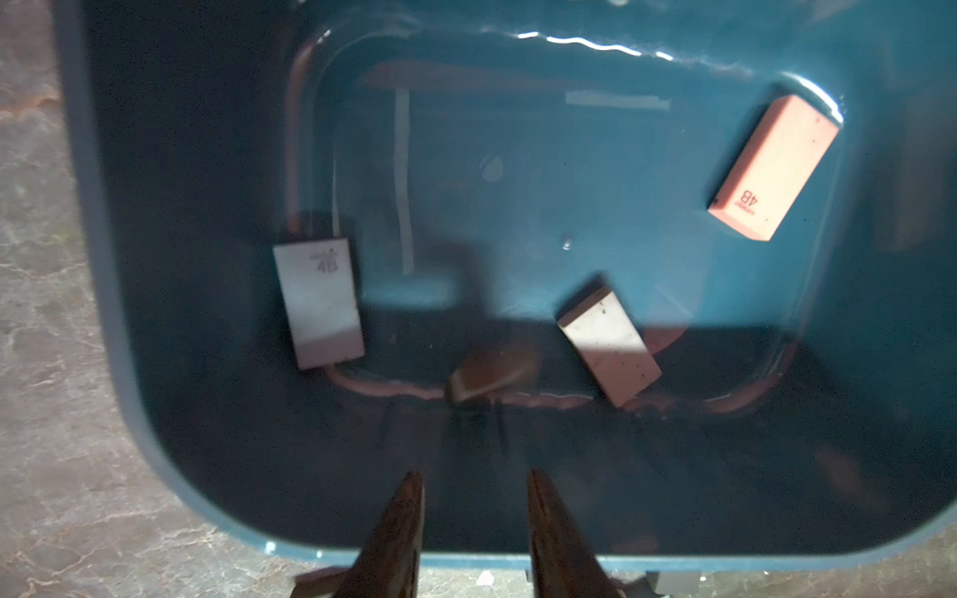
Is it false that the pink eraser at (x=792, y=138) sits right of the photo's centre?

no

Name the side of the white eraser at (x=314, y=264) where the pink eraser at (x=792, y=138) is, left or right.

right

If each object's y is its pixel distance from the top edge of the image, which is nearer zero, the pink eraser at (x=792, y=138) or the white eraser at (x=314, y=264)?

the pink eraser

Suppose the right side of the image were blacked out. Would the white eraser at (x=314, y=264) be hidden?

no

